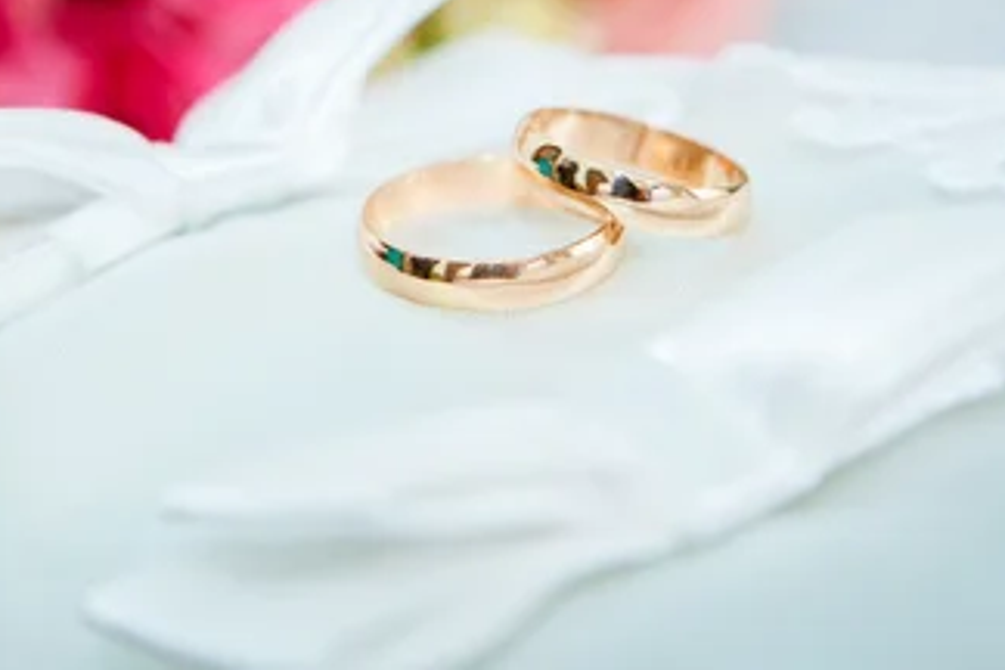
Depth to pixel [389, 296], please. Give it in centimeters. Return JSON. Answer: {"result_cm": 25.4}
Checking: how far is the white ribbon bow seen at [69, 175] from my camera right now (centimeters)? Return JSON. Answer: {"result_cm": 26.8}
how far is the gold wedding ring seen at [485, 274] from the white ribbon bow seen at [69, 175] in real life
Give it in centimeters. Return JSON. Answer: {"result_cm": 4.0}
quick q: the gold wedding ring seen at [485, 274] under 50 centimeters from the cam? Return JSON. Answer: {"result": true}
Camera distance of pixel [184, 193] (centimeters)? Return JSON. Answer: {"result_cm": 27.0}
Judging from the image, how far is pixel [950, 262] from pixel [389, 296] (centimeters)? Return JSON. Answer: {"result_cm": 4.4}
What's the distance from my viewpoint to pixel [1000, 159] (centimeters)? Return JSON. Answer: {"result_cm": 26.7}
